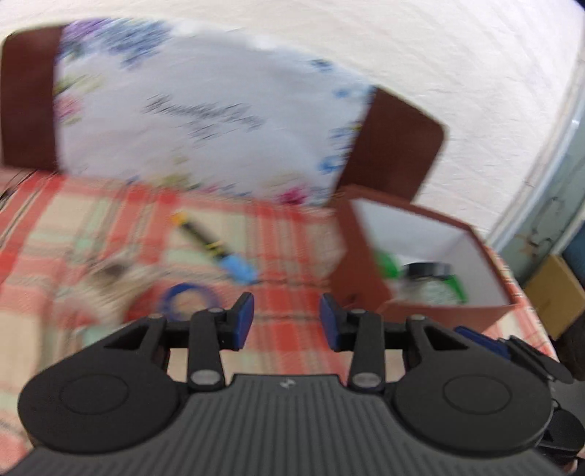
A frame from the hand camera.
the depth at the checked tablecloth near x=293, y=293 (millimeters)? 319 millimeters
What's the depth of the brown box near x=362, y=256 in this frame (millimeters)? 274 millimeters
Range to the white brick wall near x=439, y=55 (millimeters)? 350 millimeters
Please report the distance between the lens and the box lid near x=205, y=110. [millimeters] 344 millimeters
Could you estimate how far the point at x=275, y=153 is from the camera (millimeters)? 412 millimeters
